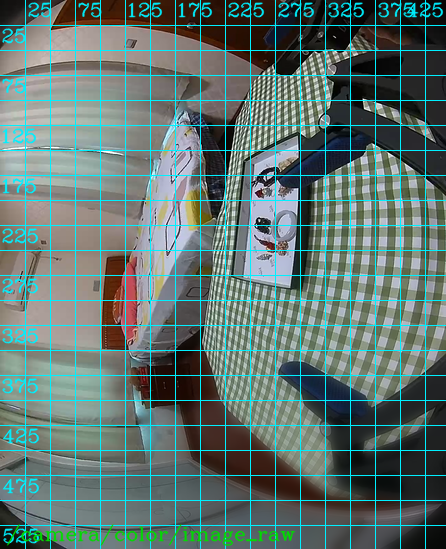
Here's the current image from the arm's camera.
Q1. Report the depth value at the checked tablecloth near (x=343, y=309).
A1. 0.30 metres, roughly.

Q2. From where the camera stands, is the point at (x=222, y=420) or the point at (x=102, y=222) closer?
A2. The point at (x=222, y=420) is in front.

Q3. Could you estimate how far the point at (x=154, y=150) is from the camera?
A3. About 1.67 metres from the camera.

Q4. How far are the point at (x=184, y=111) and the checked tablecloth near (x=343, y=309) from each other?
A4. Looks like 1.94 metres.

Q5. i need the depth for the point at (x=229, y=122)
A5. Roughly 1.61 metres.

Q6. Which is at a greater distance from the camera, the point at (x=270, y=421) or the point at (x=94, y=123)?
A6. The point at (x=94, y=123) is the more distant one.

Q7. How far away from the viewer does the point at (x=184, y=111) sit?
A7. 1.43 metres or so.

